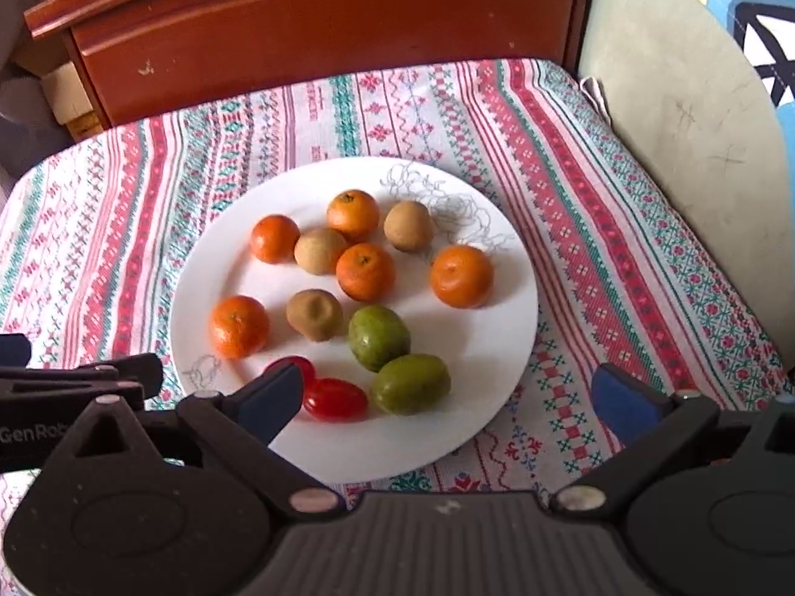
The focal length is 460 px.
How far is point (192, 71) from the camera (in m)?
0.309
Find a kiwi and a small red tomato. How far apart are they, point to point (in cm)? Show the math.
Kiwi: pixel (315, 313), depth ≈ 21.4 cm
Small red tomato: pixel (329, 399), depth ≈ 19.4 cm
Offset across the image ≈ 3.8 cm
Depth offset = 21.4 − 19.4 = 2.0 cm
Total distance = √(offset across the image² + depth offset²) = √(3.8² + 2.0²) = 4.3 cm
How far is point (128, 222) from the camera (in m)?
0.281
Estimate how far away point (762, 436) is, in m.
0.063
